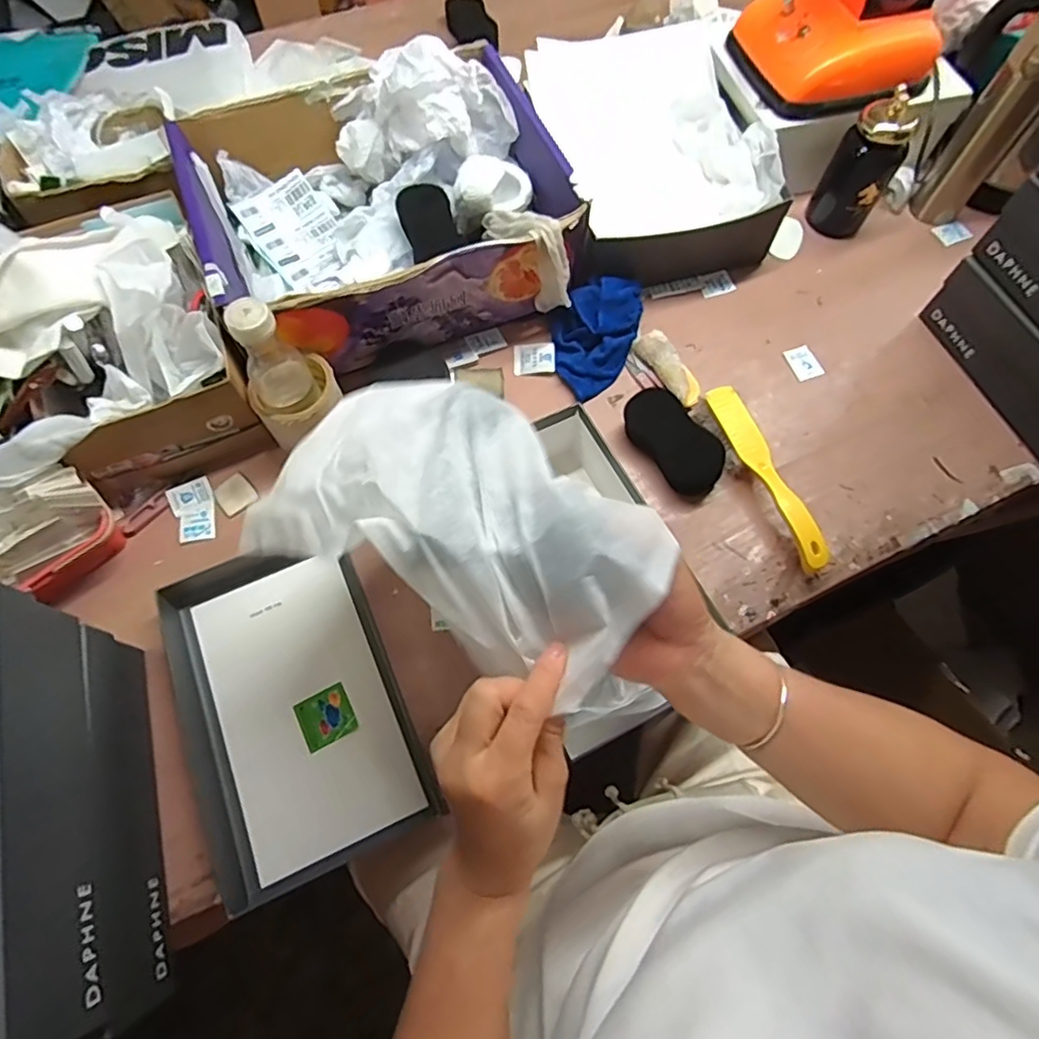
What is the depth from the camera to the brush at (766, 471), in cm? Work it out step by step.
Opposite edges: (715, 388), (823, 568)
Physical span across the view ≈ 22.9 cm
Apparent span = √((823 − 715)² + (568 − 388)²) = 210 px
Focal length ≈ 600 px
Depth = focal length × physical span / apparent span = 600 × 22.9 / 210 = 65.4 cm
